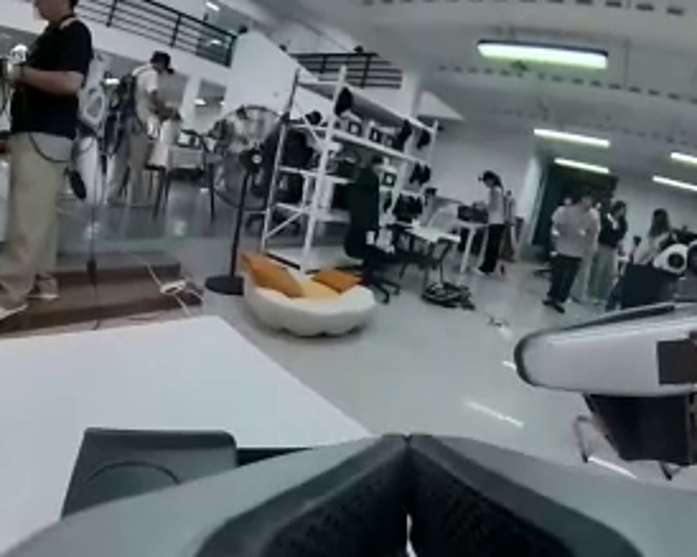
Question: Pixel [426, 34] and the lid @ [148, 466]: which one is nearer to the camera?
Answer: the lid @ [148, 466]

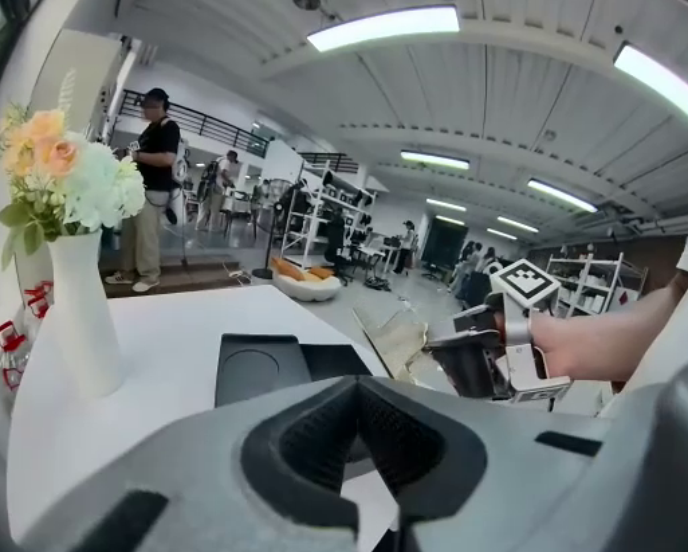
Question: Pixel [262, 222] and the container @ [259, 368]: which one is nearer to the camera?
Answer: the container @ [259, 368]

